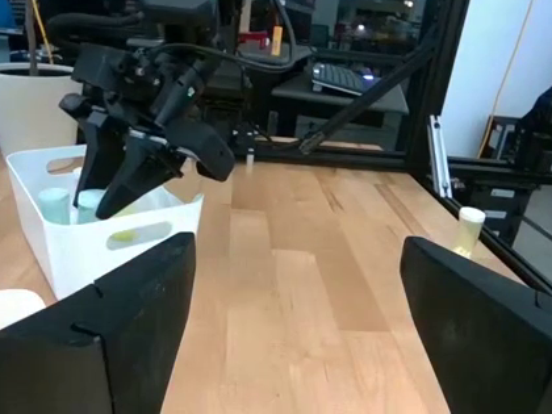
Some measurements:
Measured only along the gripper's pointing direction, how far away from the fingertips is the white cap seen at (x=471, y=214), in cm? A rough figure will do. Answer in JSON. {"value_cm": 34}
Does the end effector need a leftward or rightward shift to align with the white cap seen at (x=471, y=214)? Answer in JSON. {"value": "right"}
